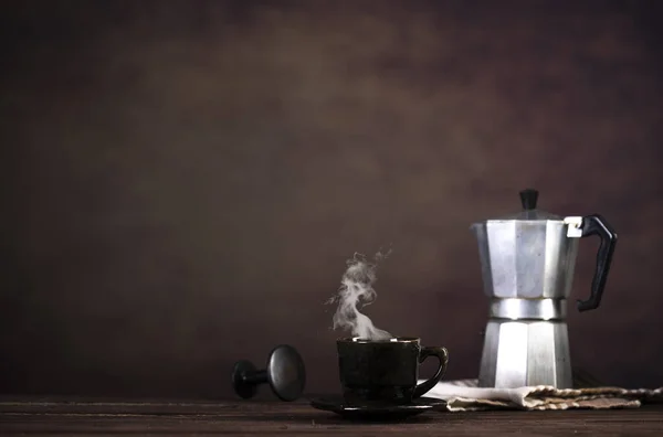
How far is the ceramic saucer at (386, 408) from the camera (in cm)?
147.5
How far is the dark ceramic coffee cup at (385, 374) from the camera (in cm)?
148.6
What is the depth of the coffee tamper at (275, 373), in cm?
168.7
